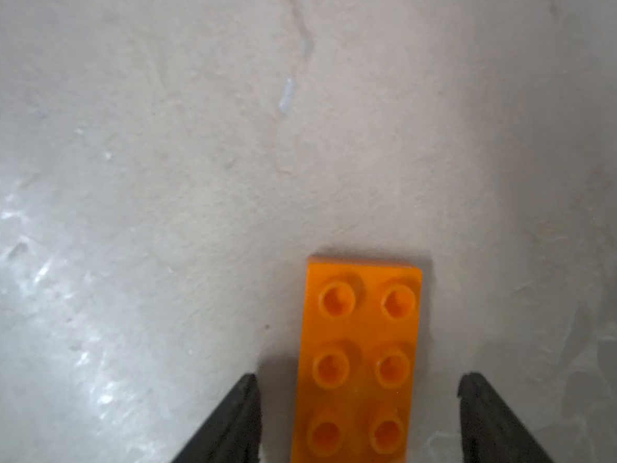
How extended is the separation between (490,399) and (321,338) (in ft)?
0.14

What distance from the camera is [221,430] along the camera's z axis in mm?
81

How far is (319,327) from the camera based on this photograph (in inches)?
3.74

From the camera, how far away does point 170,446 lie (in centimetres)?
10.9

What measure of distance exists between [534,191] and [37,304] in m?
0.14

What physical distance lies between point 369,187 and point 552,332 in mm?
78

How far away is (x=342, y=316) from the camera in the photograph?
0.09 m

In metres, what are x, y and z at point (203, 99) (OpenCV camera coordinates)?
(-0.028, -0.034, 0.099)

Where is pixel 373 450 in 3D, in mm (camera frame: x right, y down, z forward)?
(18, 53, 96)

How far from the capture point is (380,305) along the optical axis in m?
0.09

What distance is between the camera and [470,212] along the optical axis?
0.10 metres

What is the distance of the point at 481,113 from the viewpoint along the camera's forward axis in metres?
0.10

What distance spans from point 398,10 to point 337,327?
87 mm

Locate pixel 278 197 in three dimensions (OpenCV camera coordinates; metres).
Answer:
(-0.008, -0.009, 0.103)

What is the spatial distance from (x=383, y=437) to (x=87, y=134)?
0.11m

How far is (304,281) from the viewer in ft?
0.34

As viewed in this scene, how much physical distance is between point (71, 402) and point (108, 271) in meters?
0.03

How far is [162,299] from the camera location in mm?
104
